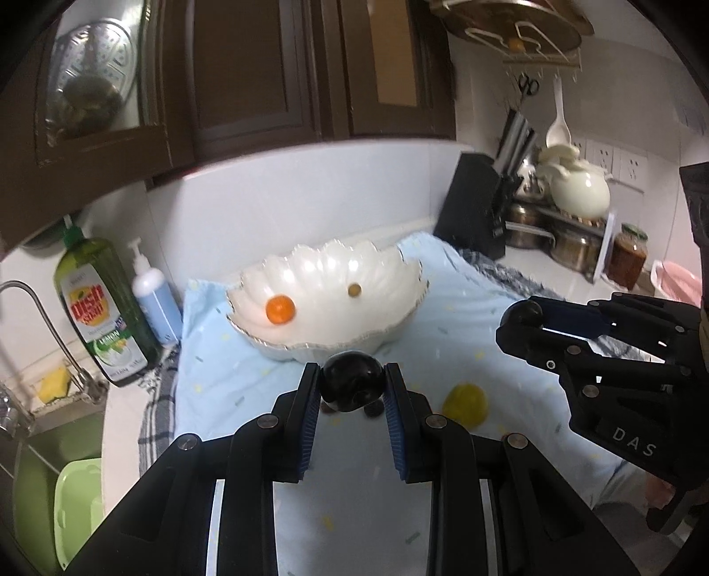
- point-to-point distance the spot at pixel (301, 255)–the spot at pixel (485, 433) (centimetres): 40.6
- farther-by the spot at pixel (263, 295) vs the dark plum at pixel (352, 381) (centimetres): 32.7
- distance from camera to the spot at pixel (399, 239) (centimetres): 60.2
- distance from camera to the spot at pixel (321, 520) (centimetres): 17.5
- the dark plum at pixel (352, 381) to the spot at pixel (399, 239) dist (centimetres): 53.7
- the spot at pixel (260, 204) depth value (centimetres): 42.9
